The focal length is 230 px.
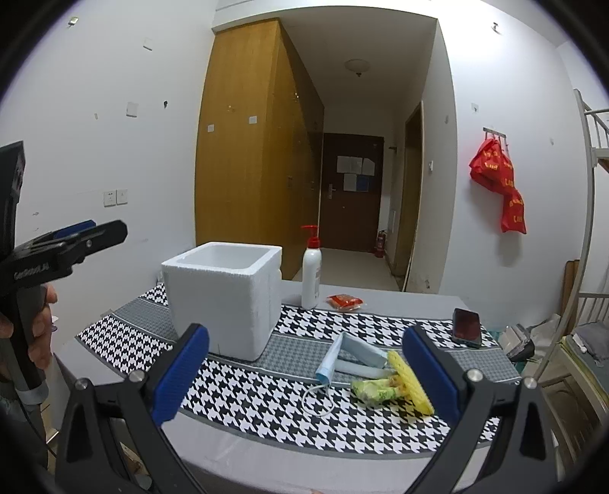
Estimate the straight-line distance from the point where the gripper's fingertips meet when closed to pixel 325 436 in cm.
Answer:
21.5

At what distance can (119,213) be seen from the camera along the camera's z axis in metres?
0.99

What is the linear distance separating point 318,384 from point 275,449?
13.4cm

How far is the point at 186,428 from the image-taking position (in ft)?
0.70

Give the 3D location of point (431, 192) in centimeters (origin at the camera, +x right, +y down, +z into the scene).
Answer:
(103.0, -54.3, 165.2)

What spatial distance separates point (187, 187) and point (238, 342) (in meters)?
1.59

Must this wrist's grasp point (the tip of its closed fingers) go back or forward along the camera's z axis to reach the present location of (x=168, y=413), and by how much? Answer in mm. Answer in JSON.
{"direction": "back", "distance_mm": 69}

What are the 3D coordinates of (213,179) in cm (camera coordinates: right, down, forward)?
(-69.3, -60.1, 159.9)

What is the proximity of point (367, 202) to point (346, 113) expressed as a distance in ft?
5.42

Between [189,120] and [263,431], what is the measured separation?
6.227ft

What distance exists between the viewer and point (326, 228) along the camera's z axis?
4.11m

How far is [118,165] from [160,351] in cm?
116.5

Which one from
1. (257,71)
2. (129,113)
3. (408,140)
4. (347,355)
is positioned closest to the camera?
(347,355)

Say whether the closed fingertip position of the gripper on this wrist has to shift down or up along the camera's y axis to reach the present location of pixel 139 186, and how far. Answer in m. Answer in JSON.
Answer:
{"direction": "up", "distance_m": 0.474}

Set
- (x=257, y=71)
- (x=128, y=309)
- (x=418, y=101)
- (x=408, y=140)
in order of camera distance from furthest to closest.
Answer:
1. (x=408, y=140)
2. (x=418, y=101)
3. (x=257, y=71)
4. (x=128, y=309)

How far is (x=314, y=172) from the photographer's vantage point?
3292mm

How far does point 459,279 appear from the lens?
1.30 m

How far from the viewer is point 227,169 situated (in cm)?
155.5

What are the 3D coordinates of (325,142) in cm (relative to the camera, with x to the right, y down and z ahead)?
(35.3, -201.7, 369.8)

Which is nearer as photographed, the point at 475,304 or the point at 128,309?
the point at 128,309

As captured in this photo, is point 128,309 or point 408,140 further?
point 408,140

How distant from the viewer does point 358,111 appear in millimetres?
3402

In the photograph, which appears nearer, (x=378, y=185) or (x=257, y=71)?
(x=257, y=71)

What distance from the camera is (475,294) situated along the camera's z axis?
129.4 cm

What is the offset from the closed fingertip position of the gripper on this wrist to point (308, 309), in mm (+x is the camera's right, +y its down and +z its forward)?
(8, 88, 428)

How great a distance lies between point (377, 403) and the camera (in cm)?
27.9

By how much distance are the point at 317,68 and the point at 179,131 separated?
1900 millimetres
